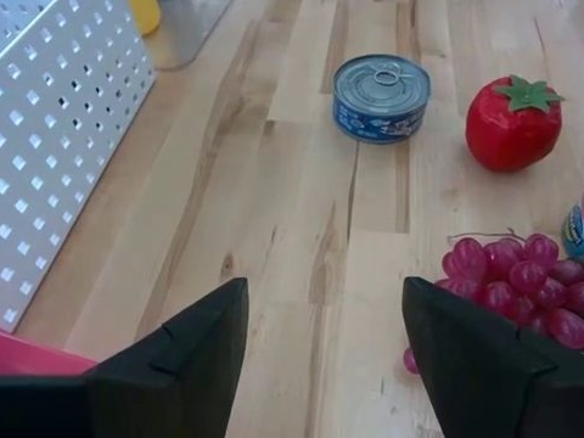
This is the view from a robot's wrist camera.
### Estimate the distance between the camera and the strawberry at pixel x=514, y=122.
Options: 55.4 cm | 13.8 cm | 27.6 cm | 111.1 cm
27.6 cm

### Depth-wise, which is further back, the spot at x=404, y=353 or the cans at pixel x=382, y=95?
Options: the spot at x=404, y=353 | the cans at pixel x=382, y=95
the cans at pixel x=382, y=95

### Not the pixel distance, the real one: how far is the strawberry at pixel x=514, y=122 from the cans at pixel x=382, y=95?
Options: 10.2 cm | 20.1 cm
10.2 cm

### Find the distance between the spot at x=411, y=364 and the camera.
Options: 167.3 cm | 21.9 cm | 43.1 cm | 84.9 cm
21.9 cm

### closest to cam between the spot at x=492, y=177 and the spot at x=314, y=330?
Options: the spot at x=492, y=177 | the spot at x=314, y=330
the spot at x=314, y=330

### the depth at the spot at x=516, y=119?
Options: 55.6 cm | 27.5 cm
27.5 cm

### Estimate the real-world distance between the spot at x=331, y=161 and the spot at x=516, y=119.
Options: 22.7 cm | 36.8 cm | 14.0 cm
14.0 cm

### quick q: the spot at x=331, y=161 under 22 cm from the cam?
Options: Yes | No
No

